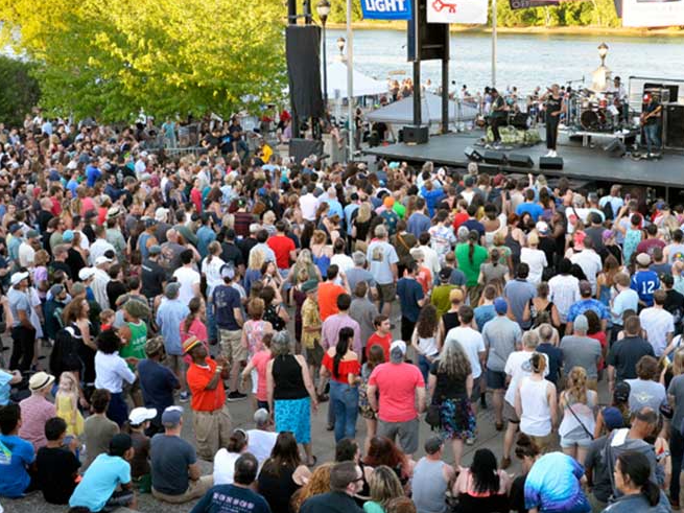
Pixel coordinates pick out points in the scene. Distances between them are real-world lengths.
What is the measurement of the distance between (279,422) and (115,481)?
1961 mm

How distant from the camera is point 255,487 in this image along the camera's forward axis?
21.6 feet

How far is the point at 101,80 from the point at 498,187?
1624 cm

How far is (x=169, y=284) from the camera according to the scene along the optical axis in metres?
9.98

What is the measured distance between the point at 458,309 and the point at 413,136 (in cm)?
1498

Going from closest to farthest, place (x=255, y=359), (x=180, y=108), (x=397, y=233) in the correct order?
(x=255, y=359) → (x=397, y=233) → (x=180, y=108)

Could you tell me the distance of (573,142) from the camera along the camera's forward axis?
75.4 feet

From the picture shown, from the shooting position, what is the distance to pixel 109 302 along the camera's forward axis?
10999 millimetres

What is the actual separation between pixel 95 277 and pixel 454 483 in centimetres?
558

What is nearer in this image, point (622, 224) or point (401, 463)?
point (401, 463)

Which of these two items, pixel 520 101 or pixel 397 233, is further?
pixel 520 101

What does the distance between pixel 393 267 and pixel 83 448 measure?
14.1 ft

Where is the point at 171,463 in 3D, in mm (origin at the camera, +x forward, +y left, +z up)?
(7438, 1187, -1452)

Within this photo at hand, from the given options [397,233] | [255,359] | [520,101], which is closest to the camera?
[255,359]

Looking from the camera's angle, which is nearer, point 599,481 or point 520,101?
point 599,481

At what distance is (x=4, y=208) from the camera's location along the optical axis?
14.6m

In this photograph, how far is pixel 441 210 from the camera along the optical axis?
11943 mm

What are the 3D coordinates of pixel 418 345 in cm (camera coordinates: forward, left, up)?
(923, -68, -79)

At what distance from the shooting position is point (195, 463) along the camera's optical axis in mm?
7649

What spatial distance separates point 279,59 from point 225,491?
21.9 metres

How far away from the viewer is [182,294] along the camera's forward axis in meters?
10.8

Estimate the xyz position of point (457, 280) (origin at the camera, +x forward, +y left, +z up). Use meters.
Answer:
(10.45, -1.17, -0.24)

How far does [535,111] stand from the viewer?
26732mm
